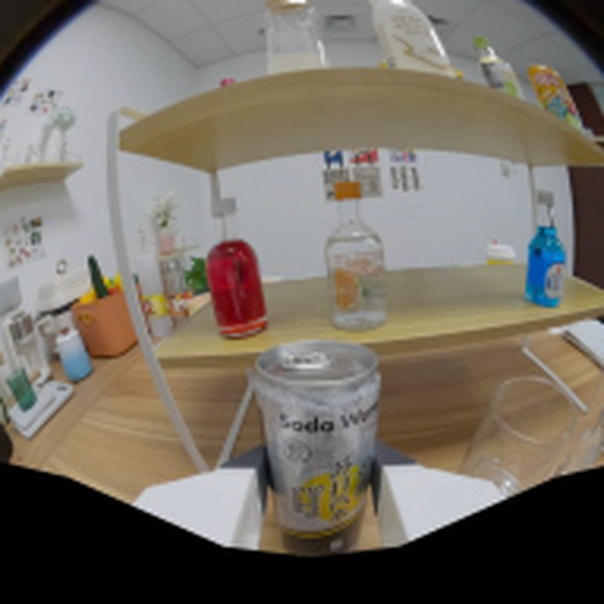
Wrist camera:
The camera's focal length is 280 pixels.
Determine the additional camera distance of the surface at <130, 432> over the surface at <224, 127>. (in inches) Tell me briefly.
Answer: 5.3 inches, approximately.
Determine the additional camera distance of the surface at <423, 158> over the surface at <476, 363>. (in inches) Tell me briefly.
Answer: 51.7 inches, approximately.
Determine the additional camera distance of the surface at <460, 212> over the surface at <479, 331>. (in inches) Tell me briefly.
Answer: 63.7 inches, approximately.
Where along the depth axis is the surface at <275, 445>, counting from the camera, in inches? Tell me briefly.
Answer: Looks like 3.7 inches.
Not the pixel distance, the real one: how far is the surface at <476, 363> from the surface at <460, 212>, in inches? Tell me briefly.
Answer: Around 73.3 inches, point to point.
